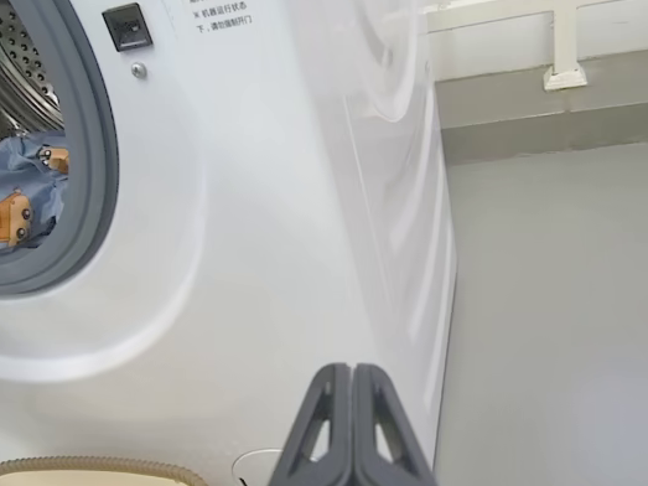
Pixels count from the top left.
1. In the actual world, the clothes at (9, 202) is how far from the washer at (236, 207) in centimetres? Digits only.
25.3
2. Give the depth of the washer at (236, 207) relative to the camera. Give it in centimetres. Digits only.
34.2
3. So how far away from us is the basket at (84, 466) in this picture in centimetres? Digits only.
51.0
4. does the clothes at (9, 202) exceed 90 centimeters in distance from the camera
Nope
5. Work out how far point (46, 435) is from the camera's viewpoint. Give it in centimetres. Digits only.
53.8
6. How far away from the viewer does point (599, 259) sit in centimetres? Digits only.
74.5
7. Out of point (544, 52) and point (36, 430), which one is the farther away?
point (544, 52)
